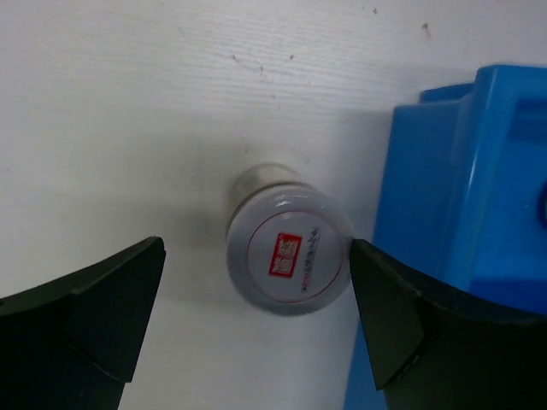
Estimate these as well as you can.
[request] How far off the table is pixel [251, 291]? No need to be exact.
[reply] Approx. 10 cm
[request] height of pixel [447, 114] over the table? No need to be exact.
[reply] Approx. 7 cm
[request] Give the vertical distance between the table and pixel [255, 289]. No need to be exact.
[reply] Approx. 10 cm
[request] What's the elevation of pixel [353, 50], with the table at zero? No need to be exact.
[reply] Approx. 0 cm
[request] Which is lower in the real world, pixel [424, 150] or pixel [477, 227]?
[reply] Pixel [424, 150]
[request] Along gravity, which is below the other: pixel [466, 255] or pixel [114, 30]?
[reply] Pixel [114, 30]
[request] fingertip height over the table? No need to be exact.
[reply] Approx. 9 cm
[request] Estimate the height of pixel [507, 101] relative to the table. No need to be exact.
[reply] Approx. 11 cm
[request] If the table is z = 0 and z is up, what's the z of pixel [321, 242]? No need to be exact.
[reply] Approx. 9 cm
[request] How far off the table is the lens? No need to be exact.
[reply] Approx. 23 cm
